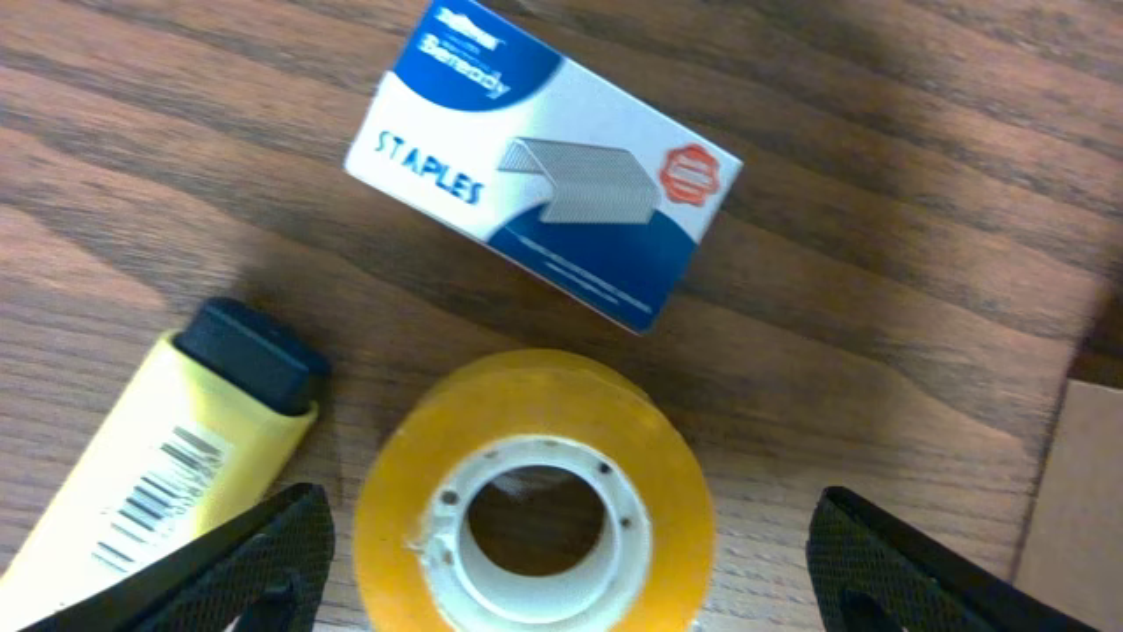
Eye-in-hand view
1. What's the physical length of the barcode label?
It comes to about 27 mm.
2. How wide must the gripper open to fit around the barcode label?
Close to 11 mm.
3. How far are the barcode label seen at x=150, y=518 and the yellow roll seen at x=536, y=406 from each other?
The distance is about 62 mm.
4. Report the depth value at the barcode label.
I'd say 86 mm.
